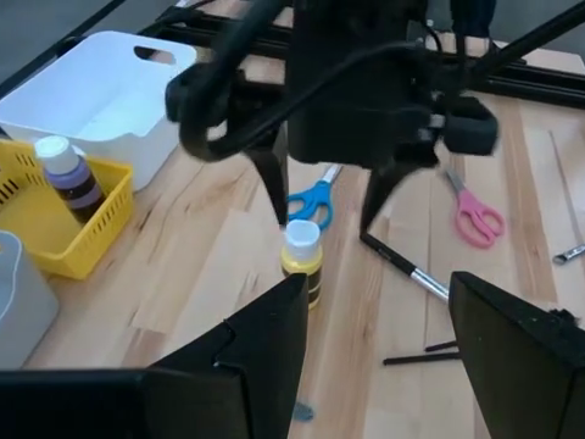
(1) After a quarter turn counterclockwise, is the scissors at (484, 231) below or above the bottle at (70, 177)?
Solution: above
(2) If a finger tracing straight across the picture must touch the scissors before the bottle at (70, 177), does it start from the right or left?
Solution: right
